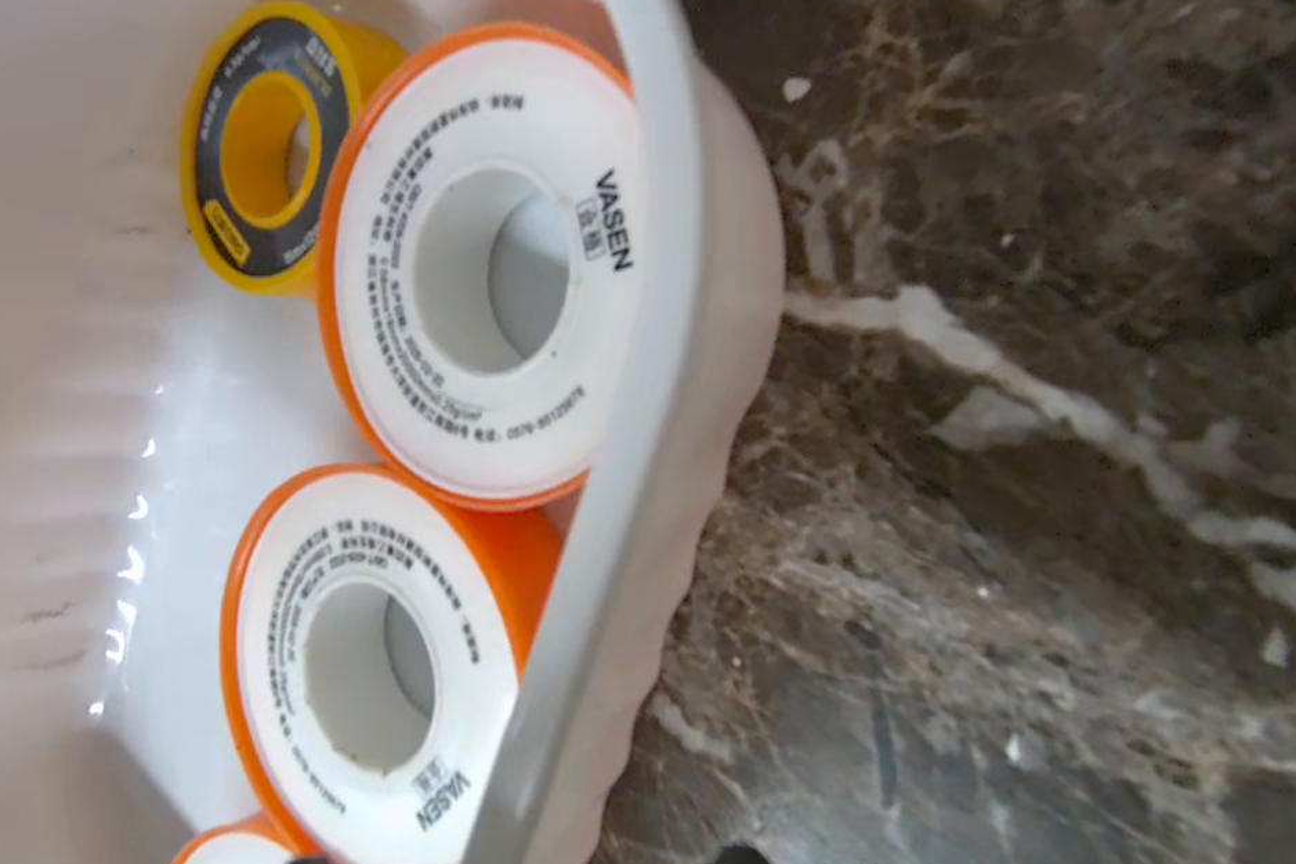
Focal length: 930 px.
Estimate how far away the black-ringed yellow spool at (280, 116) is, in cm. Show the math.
Real span ≈ 5.4 cm
Opposite edges: (217, 273), (322, 13)
Apparent span = √((322 - 217)² + (273 - 13)²) = 280 px
Depth = focal length · real span / apparent span = 930 · 5.4 / 280 = 17.9 cm
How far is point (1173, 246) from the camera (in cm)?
12.1
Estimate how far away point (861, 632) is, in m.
0.143
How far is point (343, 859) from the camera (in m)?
0.168
